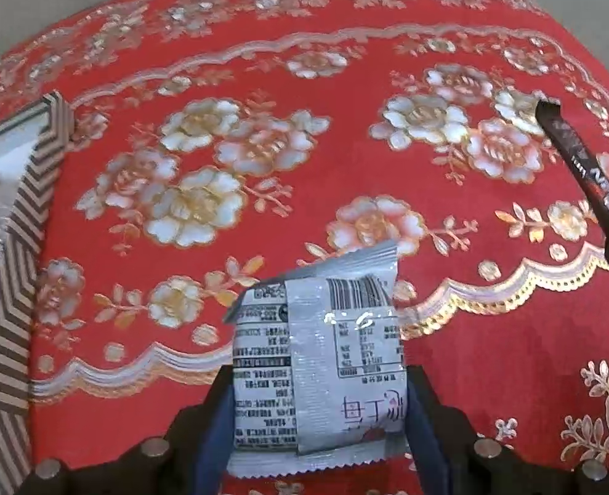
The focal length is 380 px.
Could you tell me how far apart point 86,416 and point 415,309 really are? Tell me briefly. The distance separating point 86,416 and point 415,309 is roughly 177 millimeters.
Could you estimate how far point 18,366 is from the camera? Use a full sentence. The distance between the camera and point 18,366 comes out to 157 millimeters.
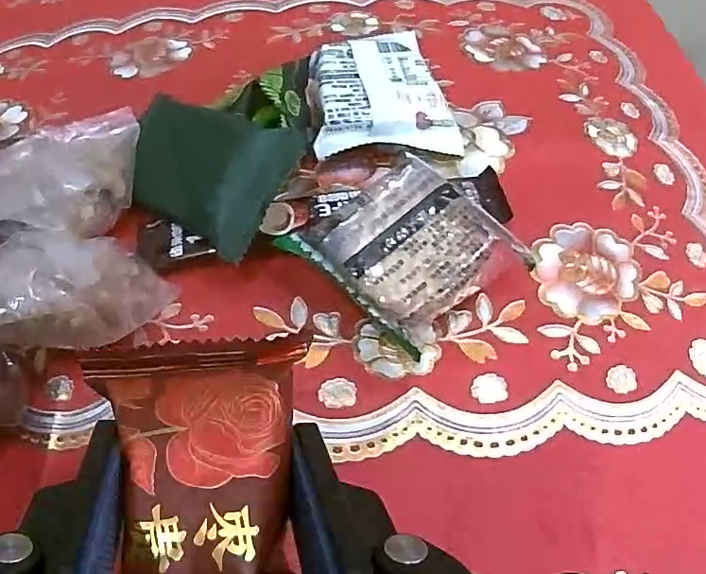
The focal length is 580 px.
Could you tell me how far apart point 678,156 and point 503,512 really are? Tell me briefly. The distance separating point 678,156 and point 503,512 is roughly 193 millimeters.
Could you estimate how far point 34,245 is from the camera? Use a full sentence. The distance between the camera and point 34,245 comes out to 176 millimeters.
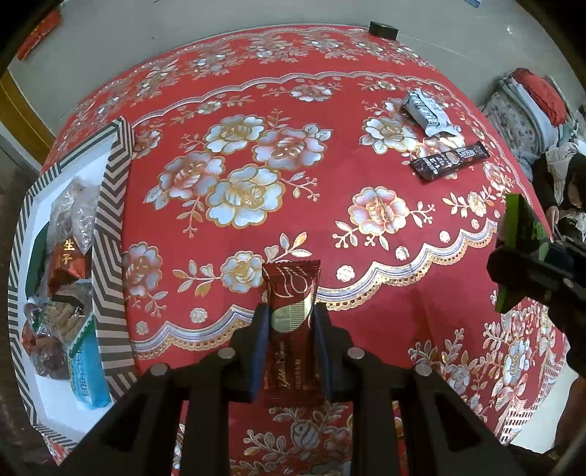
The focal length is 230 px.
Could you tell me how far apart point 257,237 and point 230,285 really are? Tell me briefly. The distance separating point 257,237 and point 230,285 is roughly 38 millimeters.
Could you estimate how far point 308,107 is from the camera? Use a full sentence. The distance between the camera and point 308,107 comes out to 203 millimeters.
